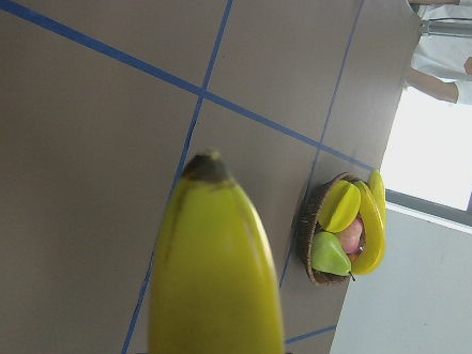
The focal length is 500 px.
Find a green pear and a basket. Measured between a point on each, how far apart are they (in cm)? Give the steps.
Green pear: pixel (330, 260), depth ≈ 95.7 cm
Basket: pixel (308, 226), depth ≈ 93.2 cm
Difference across the image ≈ 8.6 cm
Depth difference = 95.7 - 93.2 = 2.5 cm
Straight-line distance = √(difference across the image² + depth difference²) = √(8.6² + 2.5²) = 9.0 cm
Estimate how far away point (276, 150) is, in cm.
82.0
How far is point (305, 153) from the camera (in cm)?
90.6
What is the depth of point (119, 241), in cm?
57.7
